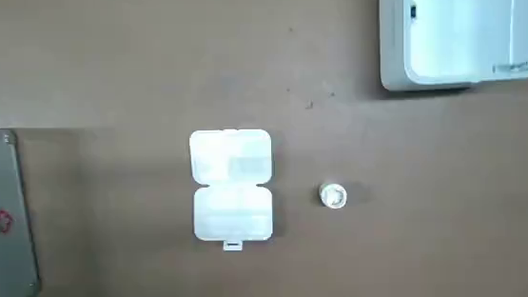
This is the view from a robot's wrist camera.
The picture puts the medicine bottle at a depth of nineteen inches.
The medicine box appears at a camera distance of twenty inches.
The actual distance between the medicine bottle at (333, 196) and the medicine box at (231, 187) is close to six inches.
